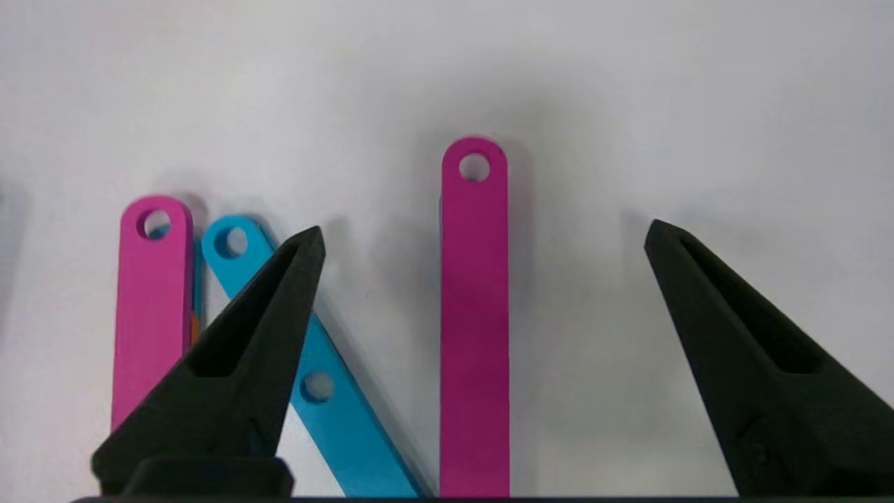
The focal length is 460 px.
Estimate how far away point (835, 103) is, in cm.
15.8
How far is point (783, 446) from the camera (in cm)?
7.5
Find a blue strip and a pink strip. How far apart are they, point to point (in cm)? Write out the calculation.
Blue strip: at (355, 446), depth ~ 13.3 cm
Pink strip: at (473, 201), depth ~ 13.7 cm
Difference across the image ~ 8.0 cm
Depth difference = 13.7 - 13.3 = 0.4 cm
Distance = sqrt(difference across the image**2 + depth difference**2) = sqrt(8.0**2 + 0.4**2) = 8.0 cm
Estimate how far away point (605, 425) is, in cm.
14.3
